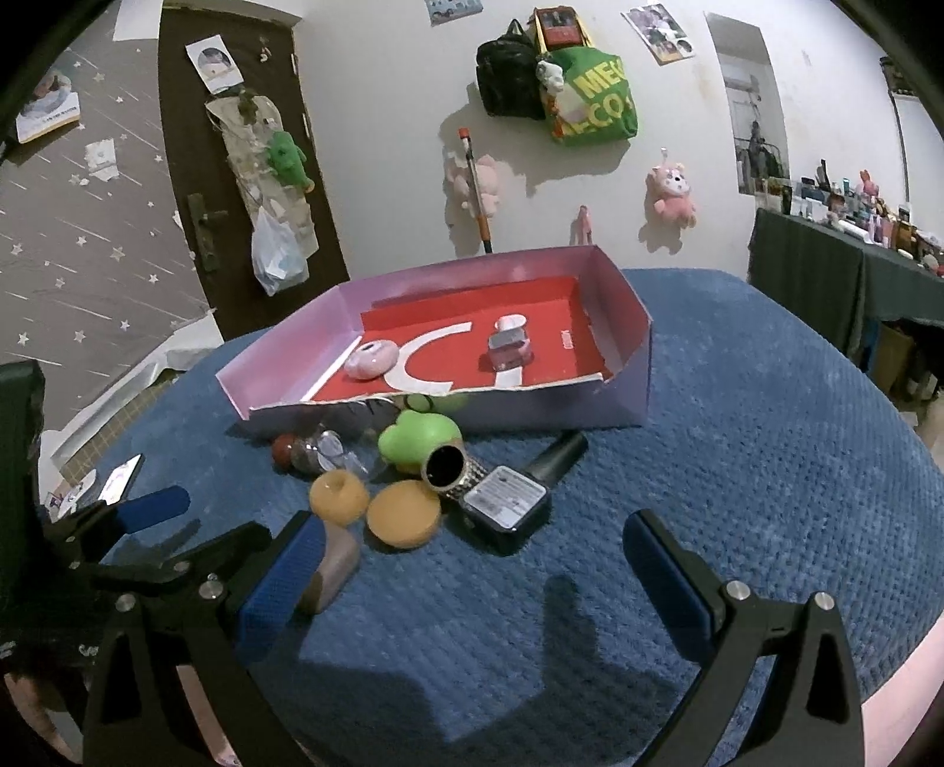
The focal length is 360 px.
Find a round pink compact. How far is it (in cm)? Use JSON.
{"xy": [375, 358], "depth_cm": 31.6}
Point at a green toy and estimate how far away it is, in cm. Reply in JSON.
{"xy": [405, 443], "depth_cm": 19.0}
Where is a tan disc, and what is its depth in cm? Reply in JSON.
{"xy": [405, 510], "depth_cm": 16.8}
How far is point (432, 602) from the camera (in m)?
0.14
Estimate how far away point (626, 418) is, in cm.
20.3
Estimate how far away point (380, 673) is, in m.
0.12
